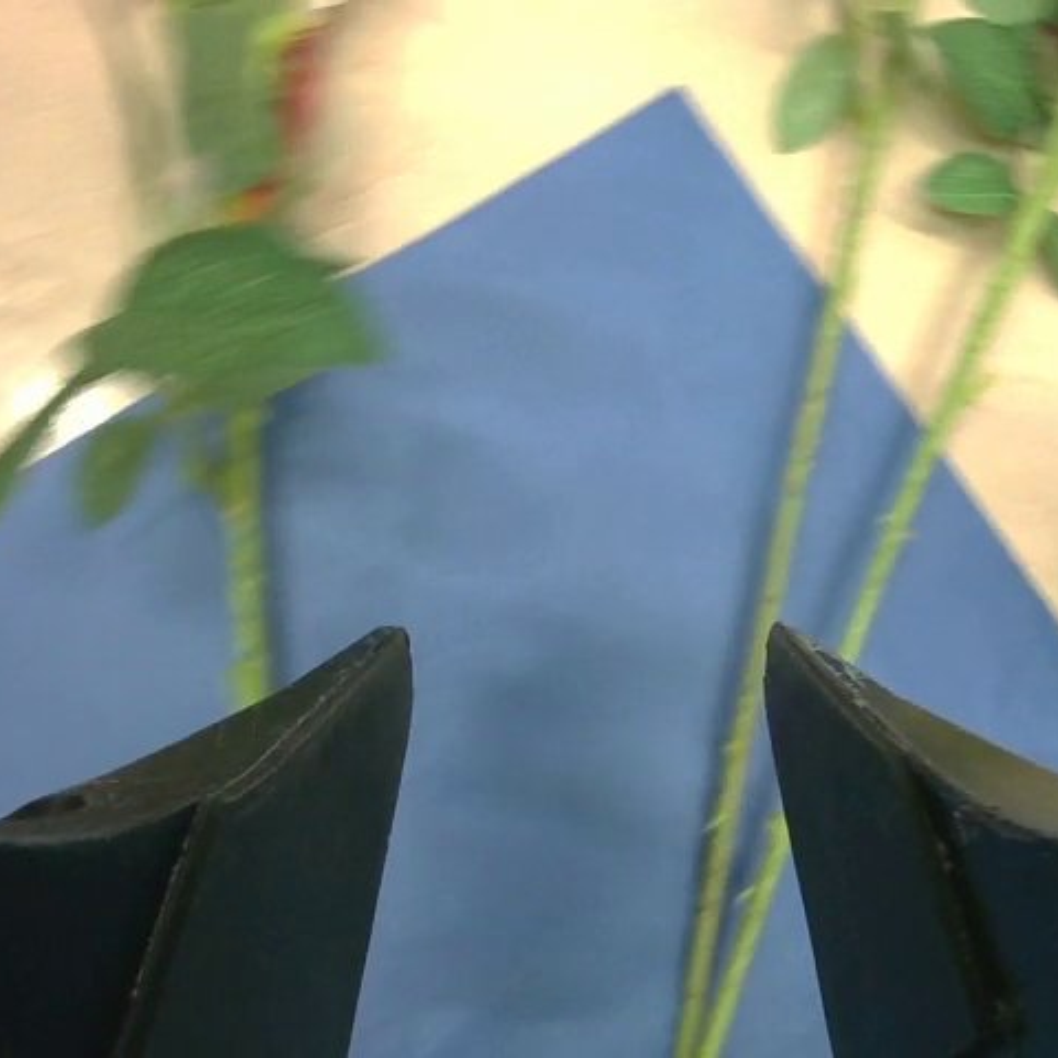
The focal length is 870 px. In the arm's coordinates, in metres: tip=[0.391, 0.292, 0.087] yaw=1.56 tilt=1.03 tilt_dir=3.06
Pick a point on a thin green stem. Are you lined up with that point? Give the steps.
Thin green stem: at (878, 111)
Where the gripper would land if lowered vertically: (556, 655)
Gap right in the picture ≈ 0.088 m
Gap up in the picture ≈ 0.152 m
Picture right, in the arm's axes = (cos(yaw), sin(yaw)) = (cos(1.56), sin(1.56)) = (0.011, 1.000)
Picture up, in the arm's axes = (-sin(yaw), cos(yaw)) = (-1.000, 0.011)
Move = gap right × picture right + gap up × picture up = 0.088 × (0.011, 1.000) + 0.152 × (-1.000, 0.011) = (-0.151, 0.090) m
New position = tip + move = (0.391, 0.292) + (-0.151, 0.090) = (0.240, 0.382) m
Length of the move = √((-0.151)² + 0.090²) = 0.176 m
Lined up (within 0.02 m)? 0.176 ≥ 0.02, so no
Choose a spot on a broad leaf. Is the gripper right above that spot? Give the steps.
Broad leaf: at (821, 82)
Where the gripper would land if lowered vertically: (556, 655)
Gap right in the picture ≈ 0.071 m
Gap up in the picture ≈ 0.159 m
Picture right, in the arm's axes = (cos(yaw), sin(yaw)) = (cos(1.56), sin(1.56)) = (0.011, 1.000)
Picture up, in the arm's axes = (-sin(yaw), cos(yaw)) = (-1.000, 0.011)
Move = gap right × picture right + gap up × picture up = 0.071 × (0.011, 1.000) + 0.159 × (-1.000, 0.011) = (-0.158, 0.073) m
New position = tip + move = (0.391, 0.292) + (-0.158, 0.073) = (0.233, 0.365) m
Length of the move = √((-0.158)² + 0.073²) = 0.174 m
Lined up (within 0.02 m)? 0.174 ≥ 0.02, so no
